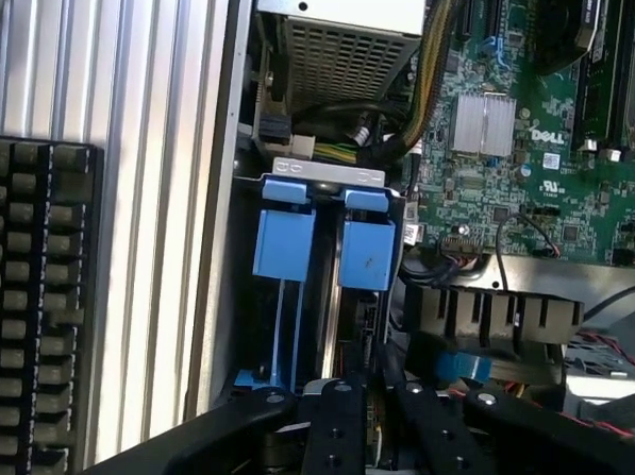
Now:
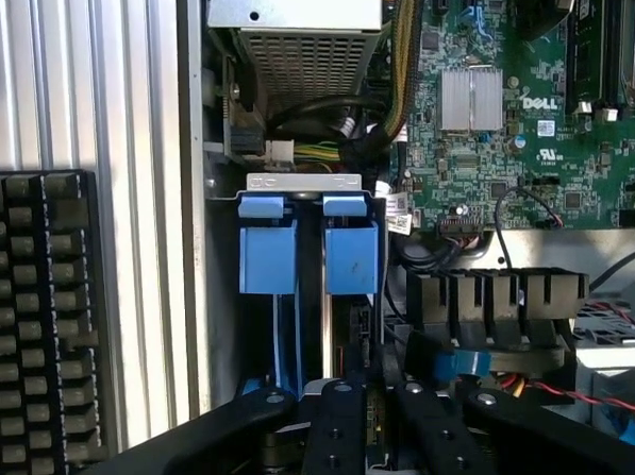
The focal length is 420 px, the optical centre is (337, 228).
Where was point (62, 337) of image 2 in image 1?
[47, 311]
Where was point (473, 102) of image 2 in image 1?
[485, 127]
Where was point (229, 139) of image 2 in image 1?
[258, 123]
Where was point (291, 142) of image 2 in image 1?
[313, 139]
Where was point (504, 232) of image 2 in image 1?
[503, 256]
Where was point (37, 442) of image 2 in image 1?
[5, 419]
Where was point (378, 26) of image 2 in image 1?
[419, 31]
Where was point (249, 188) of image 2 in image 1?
[275, 171]
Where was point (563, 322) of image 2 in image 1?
[555, 347]
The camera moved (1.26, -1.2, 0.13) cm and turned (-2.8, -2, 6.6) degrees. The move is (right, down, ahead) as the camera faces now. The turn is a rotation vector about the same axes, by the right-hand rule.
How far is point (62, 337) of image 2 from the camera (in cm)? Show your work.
In image 1: (47, 311)
Lens distortion: small
Without the rotation = (47, 311) rotated by (2.8, 2, -6.6) degrees = (81, 319)
Parallax in x = 81 - 62 = 19 px
Pixels from centre = 81 - 337 = -256 px
Depth = (focal length * move right - pixels from centre * move ahead) / parallax = (420 * 1.26 - (-256) * 0.13) / 19 = (529.2 - (-33.28)) / 19 = 562.48 / 19 = 29.6 cm
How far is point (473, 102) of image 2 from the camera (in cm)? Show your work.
In image 1: (485, 127)
Lens distortion: small
Without the rotation = (485, 127) rotated by (2.8, 2, -6.6) degrees = (490, 86)
Parallax in x = 490 - 473 = 17 px
Pixels from centre = 490 - 337 = 153 px
Depth = (focal length * move right - pixels from centre * move ahead) / parallax = (420 * 1.26 - 153 * 0.13) / 17 = (529.2 - 19.89) / 17 = 509.31 / 17 = 30.0 cm
